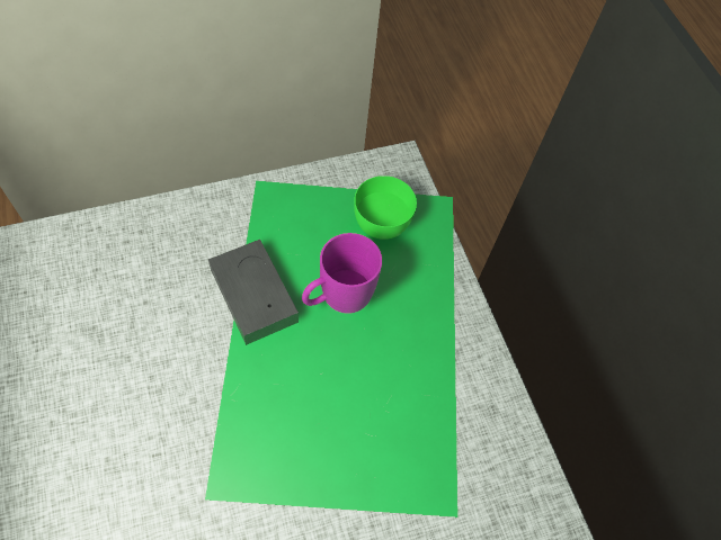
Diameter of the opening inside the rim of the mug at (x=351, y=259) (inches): 3.2 in
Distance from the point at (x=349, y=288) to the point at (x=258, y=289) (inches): 5.7 in
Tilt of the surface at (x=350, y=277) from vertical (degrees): 88 degrees
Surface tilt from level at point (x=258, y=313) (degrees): 0 degrees
